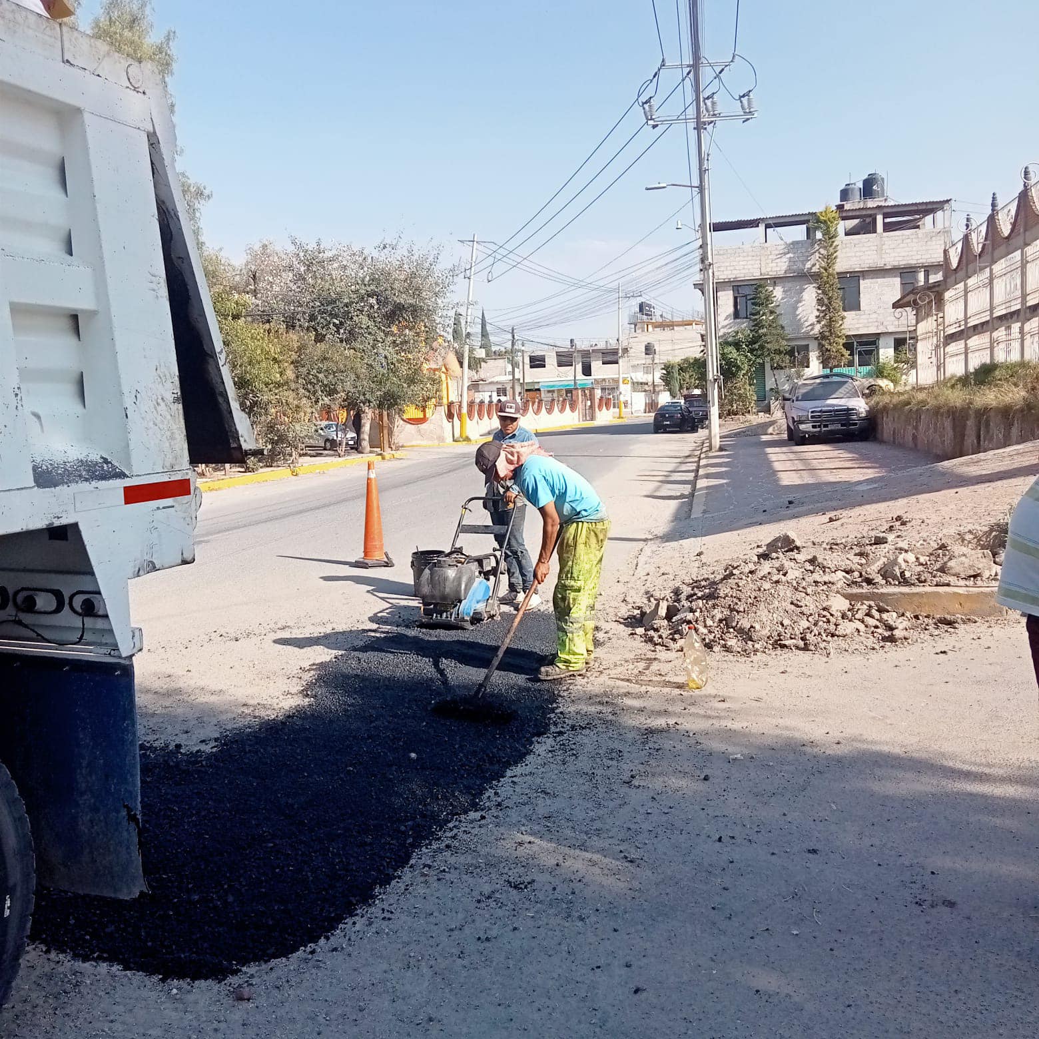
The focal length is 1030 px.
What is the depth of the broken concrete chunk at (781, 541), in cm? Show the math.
Endpoints: (764, 546), (800, 541)
Physical span: about 30.7 cm
Span in pixels = sqrt((800 - 764)^2 + (546 - 541)^2) = 36 px
Distance = focal length * physical span / span in pixels = 1030 * 30.7 / 36 = 878.4 cm
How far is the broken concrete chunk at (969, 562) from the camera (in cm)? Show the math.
Endpoints: (939, 569), (993, 562)
Physical span: about 38.3 cm
Span in pixels = sqrt((993 - 939)^2 + (569 - 562)^2) = 54 px
Distance = focal length * physical span / span in pixels = 1030 * 38.3 / 54 = 730.5 cm
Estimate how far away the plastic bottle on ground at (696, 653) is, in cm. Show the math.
Endpoints: (692, 624), (694, 690)
Physical span: about 40.6 cm
Span in pixels = sqrt((694 - 692)^2 + (690 - 624)^2) = 66 px
Distance = focal length * physical span / span in pixels = 1030 * 40.6 / 66 = 633.6 cm
